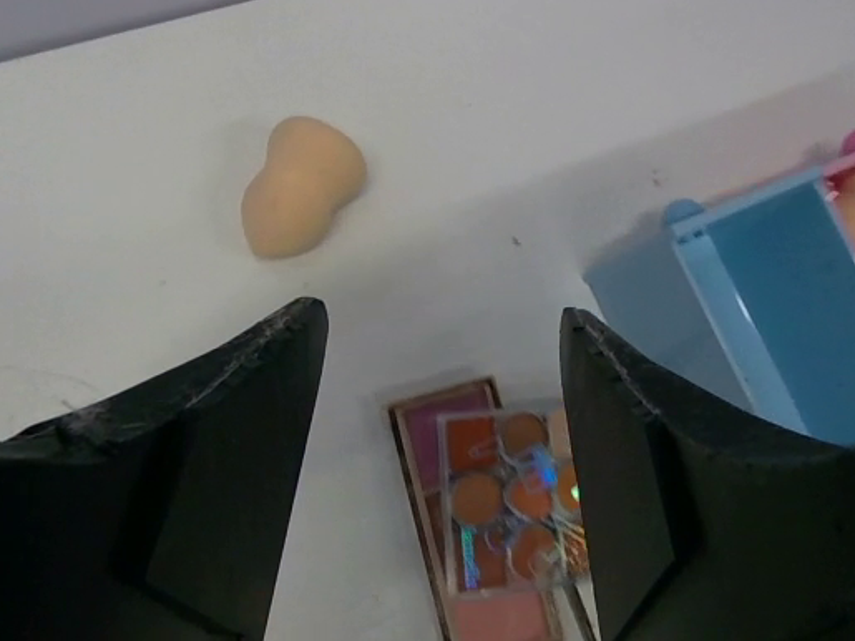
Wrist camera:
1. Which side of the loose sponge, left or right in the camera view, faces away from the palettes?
left
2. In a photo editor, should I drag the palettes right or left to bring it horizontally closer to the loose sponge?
left
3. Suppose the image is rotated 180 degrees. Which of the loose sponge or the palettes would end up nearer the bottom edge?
the loose sponge
